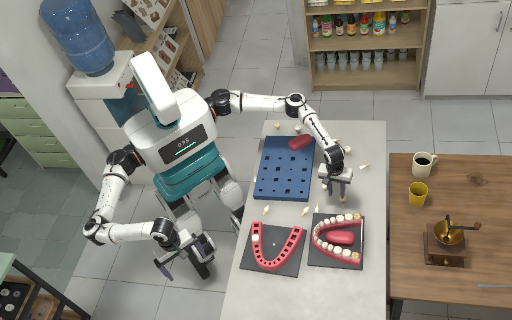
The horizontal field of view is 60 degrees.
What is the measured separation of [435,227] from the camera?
1.656 meters

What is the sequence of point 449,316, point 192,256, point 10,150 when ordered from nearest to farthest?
point 449,316 < point 192,256 < point 10,150

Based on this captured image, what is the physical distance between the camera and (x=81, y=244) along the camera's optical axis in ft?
9.822

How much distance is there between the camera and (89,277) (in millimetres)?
2822

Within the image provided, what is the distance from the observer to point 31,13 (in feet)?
7.529

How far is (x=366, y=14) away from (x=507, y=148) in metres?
1.308

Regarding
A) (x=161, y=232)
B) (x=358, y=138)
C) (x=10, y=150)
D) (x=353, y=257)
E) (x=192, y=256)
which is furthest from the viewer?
(x=10, y=150)

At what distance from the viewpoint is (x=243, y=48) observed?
4037 millimetres

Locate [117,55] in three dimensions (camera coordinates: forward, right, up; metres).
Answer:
(2.603, -0.816, 0.616)

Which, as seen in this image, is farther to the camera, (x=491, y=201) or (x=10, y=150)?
(x=10, y=150)

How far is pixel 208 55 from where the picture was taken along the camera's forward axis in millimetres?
3996

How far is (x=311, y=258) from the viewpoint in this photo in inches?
69.70

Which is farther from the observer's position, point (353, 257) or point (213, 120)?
point (213, 120)

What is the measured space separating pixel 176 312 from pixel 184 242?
1.291m

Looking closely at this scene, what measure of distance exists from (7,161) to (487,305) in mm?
3588

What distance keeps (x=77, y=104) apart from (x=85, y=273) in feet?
3.557

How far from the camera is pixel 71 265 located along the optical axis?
2903 millimetres

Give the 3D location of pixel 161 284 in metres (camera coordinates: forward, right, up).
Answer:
(2.699, -0.577, -0.760)

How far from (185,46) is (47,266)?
1975 millimetres

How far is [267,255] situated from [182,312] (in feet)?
3.325

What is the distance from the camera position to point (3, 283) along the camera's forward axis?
2259mm

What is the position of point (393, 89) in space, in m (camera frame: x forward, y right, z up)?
(3.362, 1.046, 0.536)

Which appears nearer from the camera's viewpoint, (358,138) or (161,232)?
(161,232)
